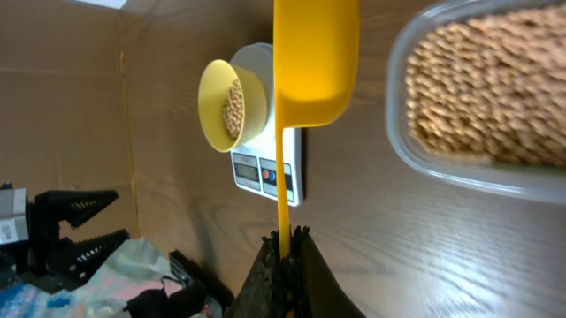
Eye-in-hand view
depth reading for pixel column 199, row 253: 69 cm
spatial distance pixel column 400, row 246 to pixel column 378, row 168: 8 cm
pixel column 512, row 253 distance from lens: 23 cm
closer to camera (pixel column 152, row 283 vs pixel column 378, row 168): pixel column 378, row 168
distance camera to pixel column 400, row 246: 30 cm
